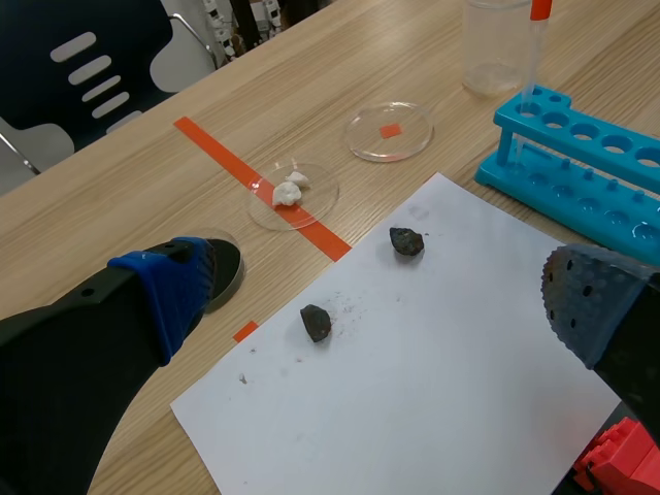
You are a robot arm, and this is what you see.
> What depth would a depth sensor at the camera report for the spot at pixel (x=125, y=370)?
8.1 cm
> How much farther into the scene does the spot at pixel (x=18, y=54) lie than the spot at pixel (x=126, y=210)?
40.7 cm
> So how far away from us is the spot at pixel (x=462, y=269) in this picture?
31.5 cm
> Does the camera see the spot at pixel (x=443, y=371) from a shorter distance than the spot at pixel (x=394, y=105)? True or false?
true
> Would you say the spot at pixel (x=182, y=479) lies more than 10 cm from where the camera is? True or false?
true
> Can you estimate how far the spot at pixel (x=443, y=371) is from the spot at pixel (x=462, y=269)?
8.4 cm
